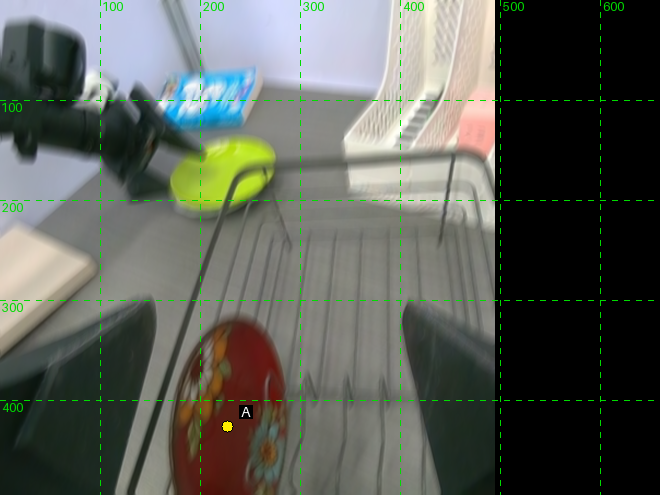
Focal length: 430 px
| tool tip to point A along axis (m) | 0.026 |
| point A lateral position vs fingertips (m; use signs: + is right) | -0.039 |
